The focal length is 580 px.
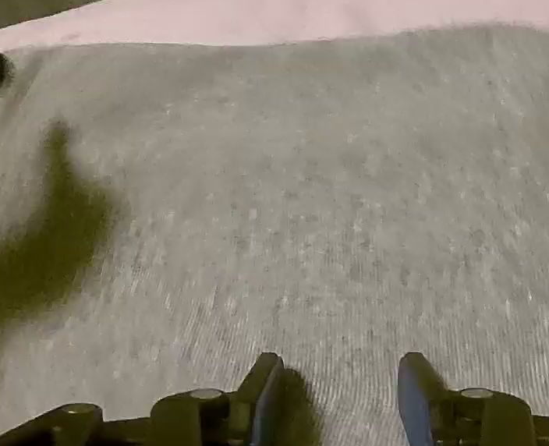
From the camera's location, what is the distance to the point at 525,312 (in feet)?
0.458

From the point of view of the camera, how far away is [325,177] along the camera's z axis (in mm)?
188

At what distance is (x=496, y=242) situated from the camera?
0.510 ft

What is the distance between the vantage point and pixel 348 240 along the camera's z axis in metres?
0.171

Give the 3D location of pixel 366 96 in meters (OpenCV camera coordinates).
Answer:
(0.033, -0.046, 0.207)

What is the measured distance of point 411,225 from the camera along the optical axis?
168 mm

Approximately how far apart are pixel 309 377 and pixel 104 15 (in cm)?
39.6

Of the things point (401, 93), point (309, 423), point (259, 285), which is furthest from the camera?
point (401, 93)

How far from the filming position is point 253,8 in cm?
37.1

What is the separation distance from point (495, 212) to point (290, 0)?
10.20 inches

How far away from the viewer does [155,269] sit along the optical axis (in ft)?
0.639

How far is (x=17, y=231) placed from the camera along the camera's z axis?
243mm

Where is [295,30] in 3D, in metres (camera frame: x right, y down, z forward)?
(0.011, -0.113, 0.330)

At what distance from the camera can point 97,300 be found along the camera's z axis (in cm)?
20.2

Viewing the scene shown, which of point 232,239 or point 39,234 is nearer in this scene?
point 232,239

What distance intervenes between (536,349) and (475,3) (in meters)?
0.245

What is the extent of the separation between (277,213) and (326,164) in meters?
0.024

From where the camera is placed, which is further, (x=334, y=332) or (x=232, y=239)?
(x=232, y=239)

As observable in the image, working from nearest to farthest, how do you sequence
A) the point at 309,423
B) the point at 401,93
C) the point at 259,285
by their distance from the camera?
the point at 309,423 → the point at 259,285 → the point at 401,93

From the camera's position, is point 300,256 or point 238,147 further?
point 238,147

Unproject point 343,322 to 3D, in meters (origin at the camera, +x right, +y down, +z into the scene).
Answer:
(0.018, 0.026, 0.153)

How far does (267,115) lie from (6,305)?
12.8cm

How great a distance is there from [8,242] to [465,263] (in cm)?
19.2
